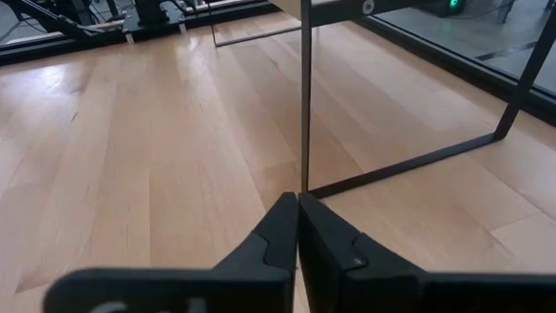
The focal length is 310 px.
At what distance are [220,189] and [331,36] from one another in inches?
14.96

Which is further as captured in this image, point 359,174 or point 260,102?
point 260,102

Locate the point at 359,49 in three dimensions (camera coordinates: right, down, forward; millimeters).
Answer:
(125, -164, 479)

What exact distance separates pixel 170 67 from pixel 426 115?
15.23 inches

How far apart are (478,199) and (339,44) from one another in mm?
345

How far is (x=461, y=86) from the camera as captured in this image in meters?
0.371

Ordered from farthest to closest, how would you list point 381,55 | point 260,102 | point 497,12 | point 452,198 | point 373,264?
1. point 497,12
2. point 381,55
3. point 260,102
4. point 452,198
5. point 373,264

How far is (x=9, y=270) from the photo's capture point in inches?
8.72

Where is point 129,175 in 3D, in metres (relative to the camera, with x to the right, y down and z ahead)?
(-0.146, 0.019, 0.296)

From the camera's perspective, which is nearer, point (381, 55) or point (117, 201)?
point (117, 201)

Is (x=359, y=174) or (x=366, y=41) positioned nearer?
(x=359, y=174)

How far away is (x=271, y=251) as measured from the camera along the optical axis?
0.064 m

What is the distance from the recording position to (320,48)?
0.496 metres

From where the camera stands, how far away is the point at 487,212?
8.99 inches

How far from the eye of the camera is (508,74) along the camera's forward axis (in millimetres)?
357

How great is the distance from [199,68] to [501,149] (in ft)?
1.325

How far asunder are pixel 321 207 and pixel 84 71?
576 millimetres

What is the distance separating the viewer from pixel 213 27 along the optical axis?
2.075 ft

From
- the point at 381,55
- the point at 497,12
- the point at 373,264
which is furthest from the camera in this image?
the point at 497,12

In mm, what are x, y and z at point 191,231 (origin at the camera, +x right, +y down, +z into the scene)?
(-68, 59, 236)

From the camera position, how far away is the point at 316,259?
8.0 cm

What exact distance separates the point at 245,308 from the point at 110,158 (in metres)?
0.335

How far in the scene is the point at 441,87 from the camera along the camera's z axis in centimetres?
37.4
